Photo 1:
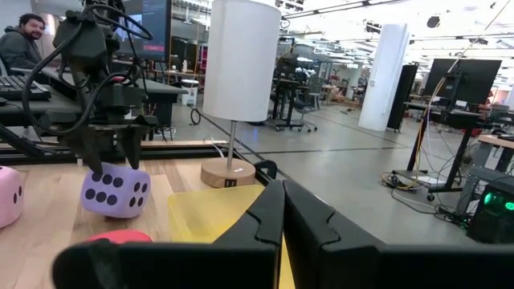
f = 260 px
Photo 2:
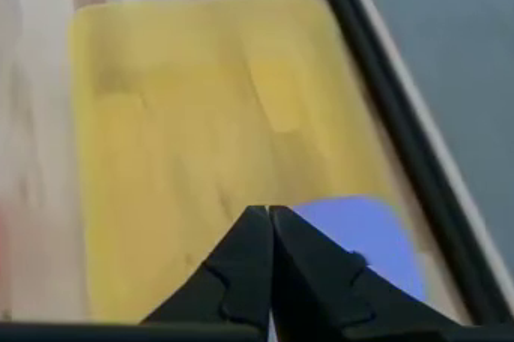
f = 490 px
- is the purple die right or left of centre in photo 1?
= left
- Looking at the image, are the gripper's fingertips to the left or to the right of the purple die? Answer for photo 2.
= left
